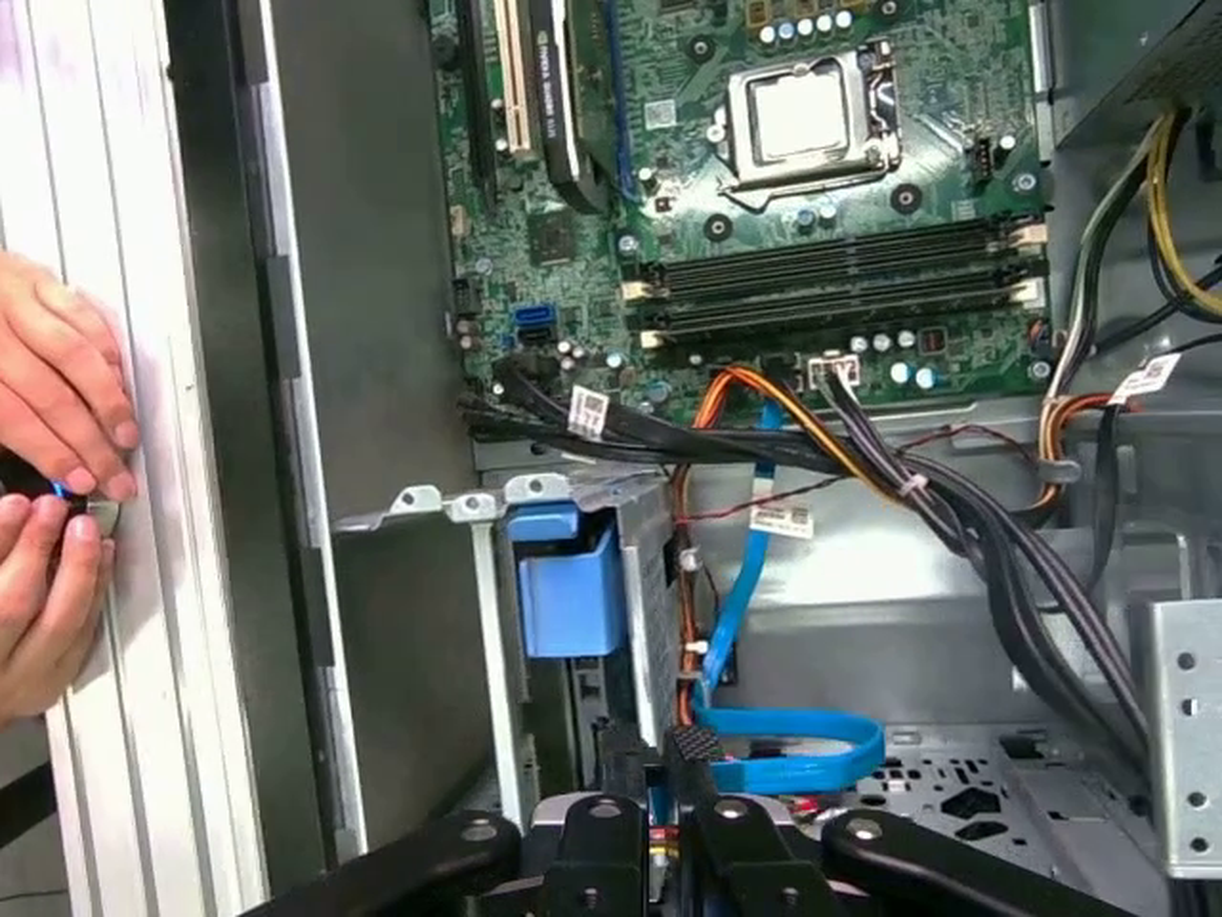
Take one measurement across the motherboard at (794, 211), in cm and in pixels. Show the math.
Real size ≈ 24.5 cm
Edges: (449, 211), (1043, 211)
Size in pixels = 1043 - 449 = 594 px
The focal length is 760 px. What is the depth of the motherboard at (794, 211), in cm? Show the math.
Distance = focal length × real size / size in pixels = 760 × 24.5 / 594 = 31.3 cm
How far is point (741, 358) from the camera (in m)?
0.32
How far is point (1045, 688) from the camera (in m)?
0.20
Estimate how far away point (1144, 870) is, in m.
0.23
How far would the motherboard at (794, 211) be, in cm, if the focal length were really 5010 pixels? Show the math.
Distance = focal length × real size / size in pixels = 5010 × 24.5 / 594 = 206.6 cm
